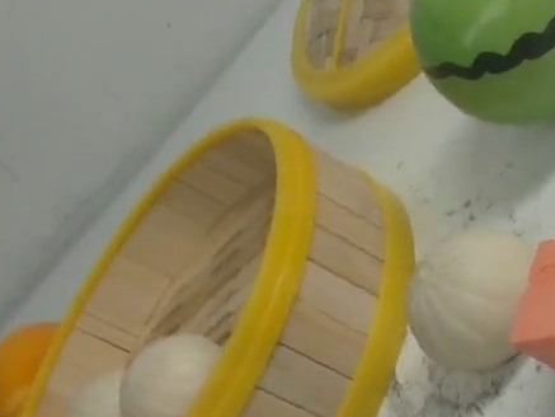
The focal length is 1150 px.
Along the viewing direction, how far away is the spot at pixel (122, 346)? Roughly is fine.
Roughly 59cm
Along the viewing direction, how far away is the spot at pixel (354, 46)? Roughly is fine.
Roughly 59cm
Along the viewing direction, how far away is the spot at pixel (361, 272)? Roughly is fine.
Roughly 46cm
Along the viewing direction, how far away is the spot at pixel (75, 415)? Roughly is fine.
Roughly 53cm
